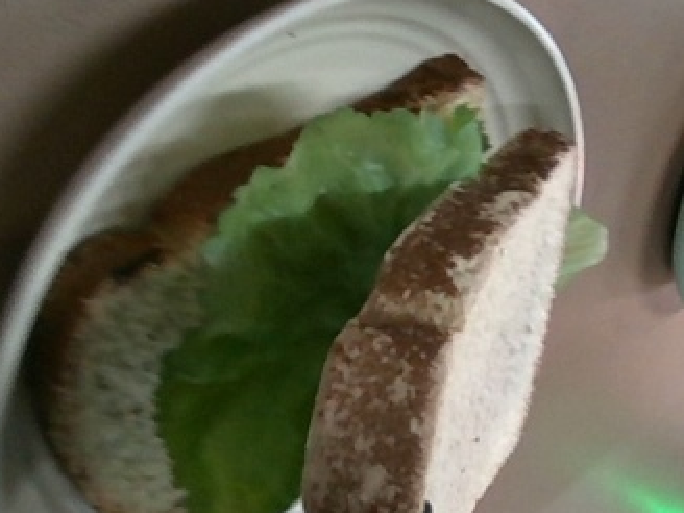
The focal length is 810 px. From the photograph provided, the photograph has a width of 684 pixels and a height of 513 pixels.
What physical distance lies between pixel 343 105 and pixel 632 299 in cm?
27.5

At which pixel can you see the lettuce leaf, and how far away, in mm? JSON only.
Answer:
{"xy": [299, 299], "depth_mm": 199}

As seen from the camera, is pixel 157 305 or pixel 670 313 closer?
pixel 157 305

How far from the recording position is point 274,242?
0.19 m

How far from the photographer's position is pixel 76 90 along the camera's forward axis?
0.17 meters

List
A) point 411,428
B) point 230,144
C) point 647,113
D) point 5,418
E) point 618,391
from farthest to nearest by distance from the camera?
point 618,391
point 647,113
point 230,144
point 5,418
point 411,428

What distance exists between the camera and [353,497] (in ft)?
0.41

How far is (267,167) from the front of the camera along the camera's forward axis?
0.19m

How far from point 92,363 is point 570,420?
328 mm

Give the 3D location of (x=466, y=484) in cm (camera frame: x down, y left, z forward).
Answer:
(4.7, -2.6, 16.5)

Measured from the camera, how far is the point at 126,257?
0.18 metres

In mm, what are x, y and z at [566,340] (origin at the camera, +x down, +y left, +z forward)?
(41, -110, 388)

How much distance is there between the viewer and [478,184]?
16.3 cm

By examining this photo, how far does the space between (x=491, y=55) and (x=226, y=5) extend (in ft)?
0.27

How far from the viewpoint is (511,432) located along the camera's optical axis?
19.5 cm

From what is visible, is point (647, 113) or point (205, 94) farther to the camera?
point (647, 113)

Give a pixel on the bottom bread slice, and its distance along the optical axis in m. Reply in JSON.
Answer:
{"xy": [111, 361], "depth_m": 0.180}

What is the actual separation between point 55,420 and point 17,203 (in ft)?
0.15

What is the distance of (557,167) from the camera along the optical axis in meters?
0.17
